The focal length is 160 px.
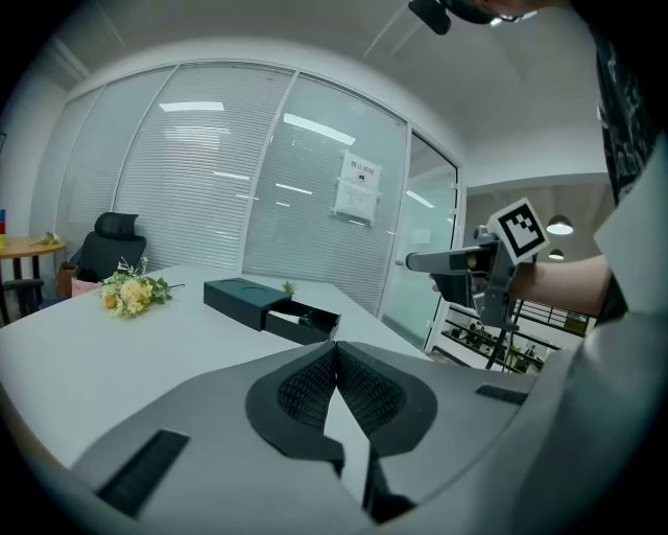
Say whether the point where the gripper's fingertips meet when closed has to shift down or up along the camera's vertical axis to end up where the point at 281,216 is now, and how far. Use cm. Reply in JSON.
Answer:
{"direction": "up", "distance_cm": 37.2}

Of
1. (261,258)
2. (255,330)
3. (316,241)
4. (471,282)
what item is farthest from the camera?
(316,241)

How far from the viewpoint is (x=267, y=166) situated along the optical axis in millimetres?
876

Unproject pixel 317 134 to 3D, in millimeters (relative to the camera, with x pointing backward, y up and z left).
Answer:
(-948, 963, 124)

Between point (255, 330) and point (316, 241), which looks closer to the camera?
point (255, 330)

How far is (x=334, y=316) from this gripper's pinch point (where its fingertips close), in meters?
0.35

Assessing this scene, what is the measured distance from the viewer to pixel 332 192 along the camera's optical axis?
1054 mm

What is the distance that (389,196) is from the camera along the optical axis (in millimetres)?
1225

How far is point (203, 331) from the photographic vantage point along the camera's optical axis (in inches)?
11.26

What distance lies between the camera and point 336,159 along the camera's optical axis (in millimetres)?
1025

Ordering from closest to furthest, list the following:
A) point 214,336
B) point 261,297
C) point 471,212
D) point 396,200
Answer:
point 214,336, point 261,297, point 396,200, point 471,212

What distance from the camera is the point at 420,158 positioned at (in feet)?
4.94

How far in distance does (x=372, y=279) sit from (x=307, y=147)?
111.1 cm

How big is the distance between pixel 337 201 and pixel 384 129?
0.89m

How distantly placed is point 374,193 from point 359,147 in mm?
395

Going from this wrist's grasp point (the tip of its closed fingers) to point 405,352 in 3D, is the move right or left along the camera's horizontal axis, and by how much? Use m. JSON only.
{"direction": "right", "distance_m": 0.180}

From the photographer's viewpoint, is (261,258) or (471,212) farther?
(471,212)

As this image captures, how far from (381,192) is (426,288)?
4.641 feet

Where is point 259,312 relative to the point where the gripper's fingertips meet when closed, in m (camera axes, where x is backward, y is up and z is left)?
(-0.241, -0.059, 0.190)

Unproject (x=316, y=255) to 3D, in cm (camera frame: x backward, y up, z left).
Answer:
(-107.9, 7.6, 12.5)

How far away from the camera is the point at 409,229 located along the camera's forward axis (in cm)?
215.7

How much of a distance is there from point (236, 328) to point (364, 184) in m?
1.21

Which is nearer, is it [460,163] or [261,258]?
[261,258]

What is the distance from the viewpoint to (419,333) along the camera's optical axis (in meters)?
1.88

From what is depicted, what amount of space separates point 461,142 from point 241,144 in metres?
2.75

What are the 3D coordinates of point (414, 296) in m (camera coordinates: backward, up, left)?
(-2.030, -0.414, -1.107)

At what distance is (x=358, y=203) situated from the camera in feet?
3.69
